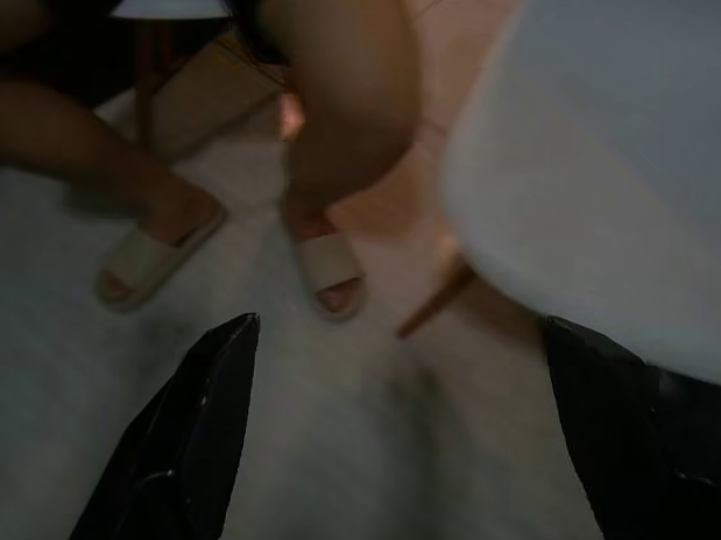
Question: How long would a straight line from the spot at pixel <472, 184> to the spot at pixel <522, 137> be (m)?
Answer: 0.08 m.

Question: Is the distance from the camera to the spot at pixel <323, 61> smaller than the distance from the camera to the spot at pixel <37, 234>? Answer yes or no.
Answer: Yes.

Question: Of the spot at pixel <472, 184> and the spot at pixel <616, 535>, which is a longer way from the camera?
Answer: The spot at pixel <472, 184>.

